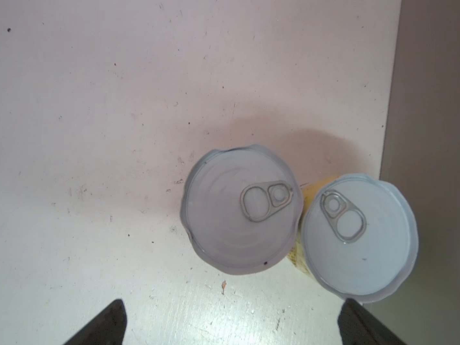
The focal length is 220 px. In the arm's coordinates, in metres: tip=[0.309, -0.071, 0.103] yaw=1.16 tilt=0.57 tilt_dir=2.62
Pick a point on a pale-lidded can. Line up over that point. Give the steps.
Pale-lidded can: pixel (241, 215)
Where the gripper would land: (221, 265)
Offset right in the image ≈ 0.010 m
Offset up in the image ≈ 0.040 m
Image right, in the arm's axes = (cos(yaw), sin(yaw)) = (cos(1.16), sin(1.16)) = (0.399, 0.917)
Image up, in the arm's axes = (-sin(yaw), cos(yaw)) = (-0.917, 0.399)
Move = offset right * image right + offset up * image up = 0.010 * (0.399, 0.917) + 0.040 * (-0.917, 0.399) = (-0.033, 0.025) m
New position = tip + move = (0.309, -0.071) + (-0.033, 0.025) = (0.276, -0.046) m
Length of the move = sqrt((-0.033)^2 + 0.025^2) = 0.041 m
Lined up before the move (within 0.02 m)? 0.041 >= 0.02, so no
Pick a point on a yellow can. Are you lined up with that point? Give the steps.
Yellow can: pixel (359, 235)
Where the gripper would land: (221, 265)
Offset right in the image ≈ 0.083 m
Offset up in the image ≈ 0.029 m
Image right, in the arm's axes = (cos(yaw), sin(yaw)) = (cos(1.16), sin(1.16)) = (0.399, 0.917)
Image up, in the arm's axes = (-sin(yaw), cos(yaw)) = (-0.917, 0.399)
Move = offset right * image right + offset up * image up = 0.083 * (0.399, 0.917) + 0.029 * (-0.917, 0.399) = (0.007, 0.088) m
New position = tip + move = (0.309, -0.071) + (0.007, 0.088) = (0.316, 0.017) m
Length of the move = sqrt(0.007^2 + 0.088^2) = 0.088 m
Lined up (within 0.02 m)? 0.088 >= 0.02, so no
